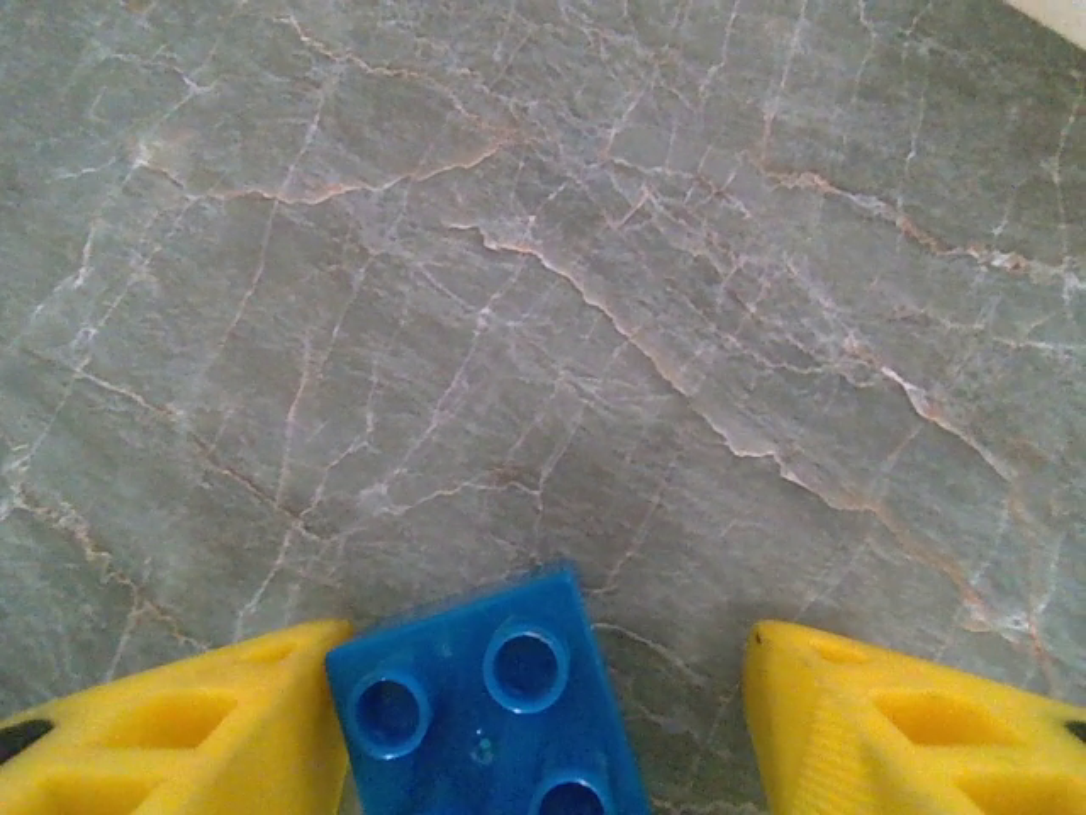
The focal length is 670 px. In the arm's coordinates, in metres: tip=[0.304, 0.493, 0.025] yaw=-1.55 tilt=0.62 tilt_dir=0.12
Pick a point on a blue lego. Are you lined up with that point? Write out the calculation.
Blue lego: at (484, 713)
Where the gripper would land, going straight down: (552, 651)
Gap right in the picture ≈ -0.006 m
Gap up in the picture ≈ -0.004 m
Picture right, in the arm's axes = (cos(yaw), sin(yaw)) = (cos(-1.55), sin(-1.55)) = (0.021, -1.000)
Picture up, in the arm's axes = (-sin(yaw), cos(yaw)) = (1.000, 0.021)
Move = gap right · picture right + gap up · picture up = -0.006 · (0.021, -1.000) + (-0.004) · (1.000, 0.021) = (-0.004, 0.006) m
Target = tip + move = (0.304, 0.493) + (-0.004, 0.006) = (0.300, 0.499) m
Distance to move = √((-0.004)² + 0.006²) = 0.007 m
Lined up (within 0.02 m)? 0.007 < 0.02, so yes
